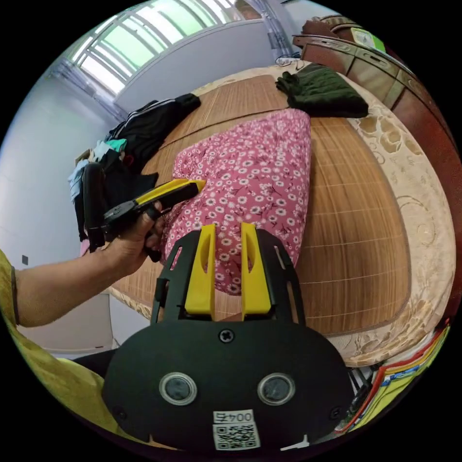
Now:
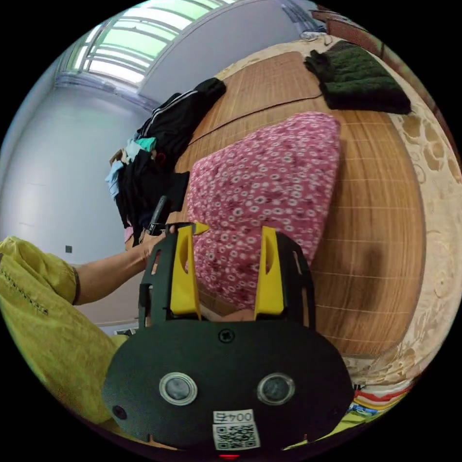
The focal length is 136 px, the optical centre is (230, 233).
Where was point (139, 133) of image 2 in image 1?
[111, 134]
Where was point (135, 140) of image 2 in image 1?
[106, 141]
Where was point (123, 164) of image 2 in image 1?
[89, 163]
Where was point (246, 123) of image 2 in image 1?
[220, 128]
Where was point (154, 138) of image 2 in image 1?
[125, 140]
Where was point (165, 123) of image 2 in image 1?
[138, 127]
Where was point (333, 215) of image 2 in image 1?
[309, 192]
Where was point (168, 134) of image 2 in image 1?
[140, 138]
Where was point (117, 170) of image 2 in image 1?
[82, 168]
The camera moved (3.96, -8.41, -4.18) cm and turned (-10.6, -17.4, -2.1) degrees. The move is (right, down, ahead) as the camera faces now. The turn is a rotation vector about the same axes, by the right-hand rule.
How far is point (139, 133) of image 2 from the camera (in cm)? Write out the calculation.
In image 1: (111, 134)
Lens distortion: too large to triangulate
Estimated depth ≈ 59.0 cm
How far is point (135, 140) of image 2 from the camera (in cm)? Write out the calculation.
In image 1: (106, 141)
Lens distortion: too large to triangulate
Estimated depth ≈ 60.8 cm
